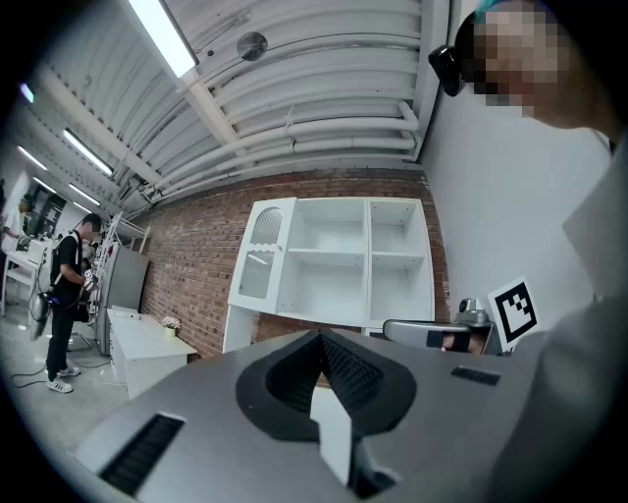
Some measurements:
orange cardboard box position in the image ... Not in view
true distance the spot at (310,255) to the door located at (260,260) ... 270 mm
